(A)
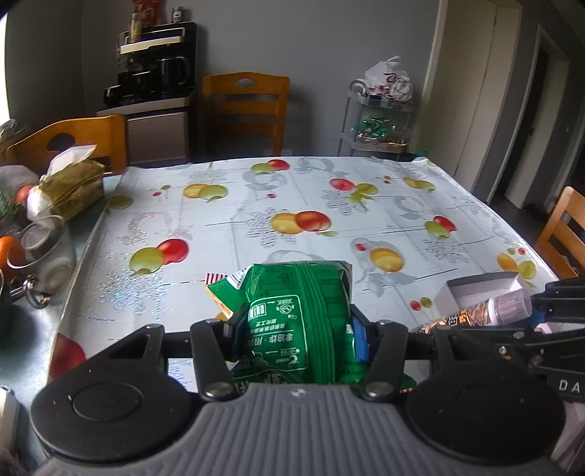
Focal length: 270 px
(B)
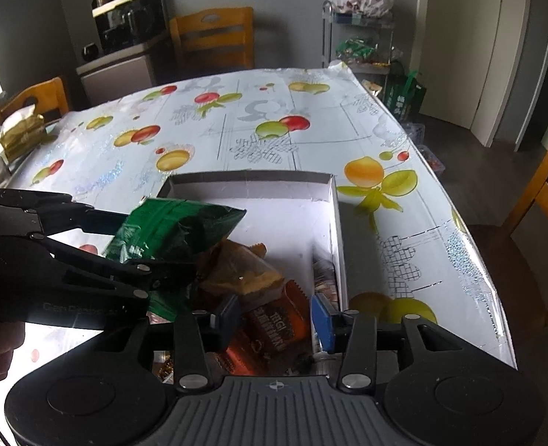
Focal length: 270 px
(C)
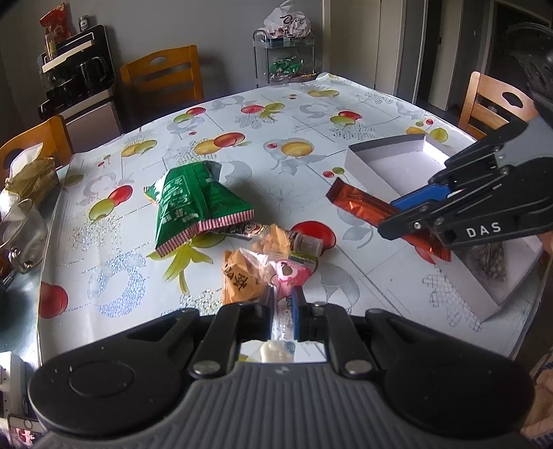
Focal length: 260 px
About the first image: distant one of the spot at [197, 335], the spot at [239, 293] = the spot at [239, 293]
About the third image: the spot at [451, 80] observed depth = 2.390 m
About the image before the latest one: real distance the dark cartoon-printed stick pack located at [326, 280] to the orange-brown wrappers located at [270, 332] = 0.071 m
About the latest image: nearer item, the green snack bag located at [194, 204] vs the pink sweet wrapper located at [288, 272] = the pink sweet wrapper
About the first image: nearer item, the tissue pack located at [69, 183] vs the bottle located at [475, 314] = the bottle
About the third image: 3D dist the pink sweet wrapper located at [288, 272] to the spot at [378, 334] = 0.096 m
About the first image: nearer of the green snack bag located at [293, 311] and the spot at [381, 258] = the green snack bag located at [293, 311]
